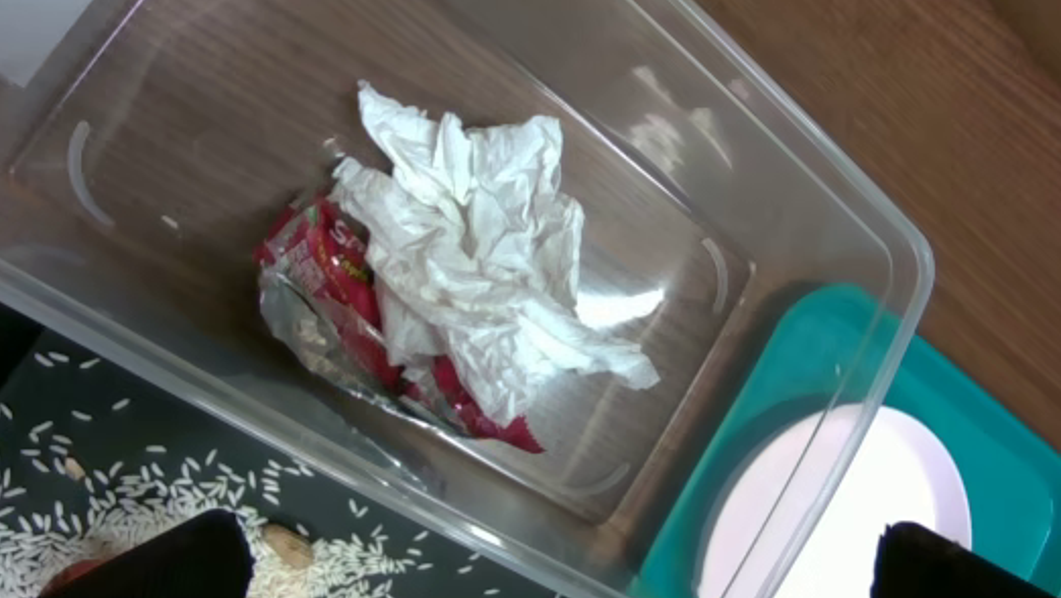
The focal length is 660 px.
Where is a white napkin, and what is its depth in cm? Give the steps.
Location: (472, 222)
Edge pixels: (378, 285), (578, 206)
Apparent size = √((578 − 378)² + (285 − 206)²) = 215 px
True size ≈ 8.7 cm
Depth = focal length × true size ÷ apparent size = 660 × 8.7 ÷ 215 = 26.7 cm
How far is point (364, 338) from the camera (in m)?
0.256
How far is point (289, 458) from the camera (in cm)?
27.5
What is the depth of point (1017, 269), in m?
0.438
